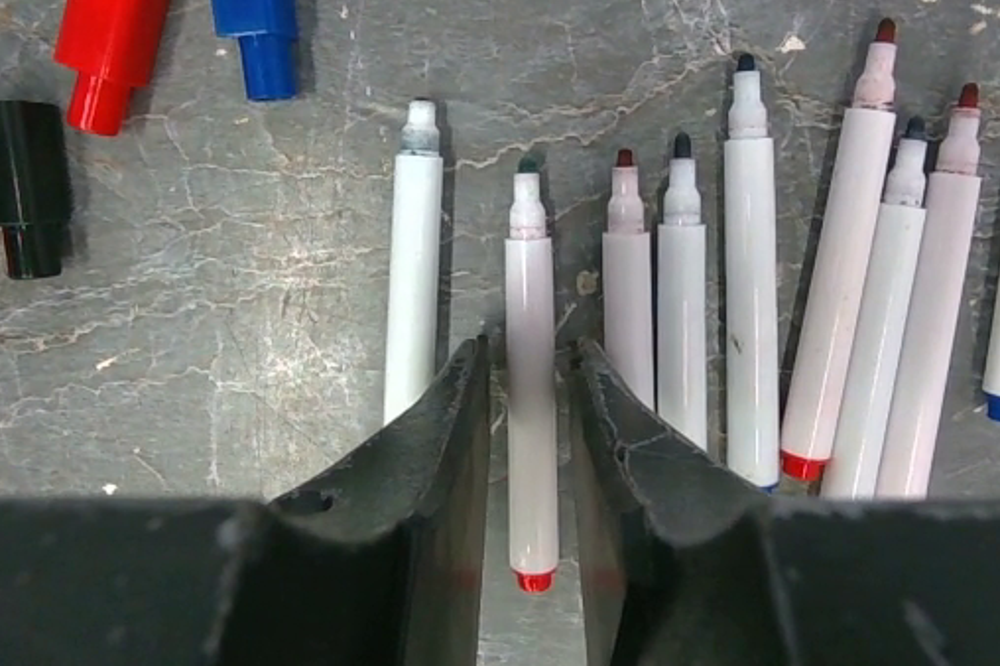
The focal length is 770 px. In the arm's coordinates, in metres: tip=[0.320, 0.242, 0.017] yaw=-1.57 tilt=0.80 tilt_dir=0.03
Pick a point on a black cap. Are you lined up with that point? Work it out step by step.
Black cap: pixel (12, 146)
Spot straight below the gripper: (529, 365)
Error right in the image ≈ -0.094 m
Error up in the image ≈ 0.042 m
Image right, in the arm's axes = (cos(yaw), sin(yaw)) = (cos(-1.57), sin(-1.57)) = (0.001, -1.000)
Image up, in the arm's axes = (-sin(yaw), cos(yaw)) = (1.000, 0.001)
Move = error right · image right + error up · image up = -0.094 · (0.001, -1.000) + 0.042 · (1.000, 0.001) = (0.042, 0.094) m
Goal = tip + move = (0.320, 0.242) + (0.042, 0.094) = (0.362, 0.336) m
Length of the move = √(0.042² + 0.094²) = 0.103 m
Lined up (within 0.02 m)? 0.103 ≥ 0.02, so no
